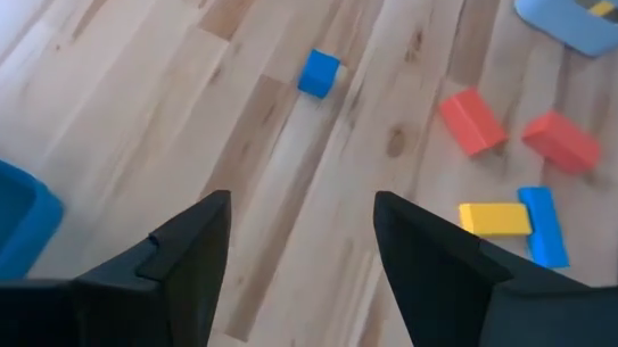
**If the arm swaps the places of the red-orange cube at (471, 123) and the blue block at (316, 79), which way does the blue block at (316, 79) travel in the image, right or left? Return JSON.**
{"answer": "right"}

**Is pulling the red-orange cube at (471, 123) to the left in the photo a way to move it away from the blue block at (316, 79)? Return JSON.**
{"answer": "no"}

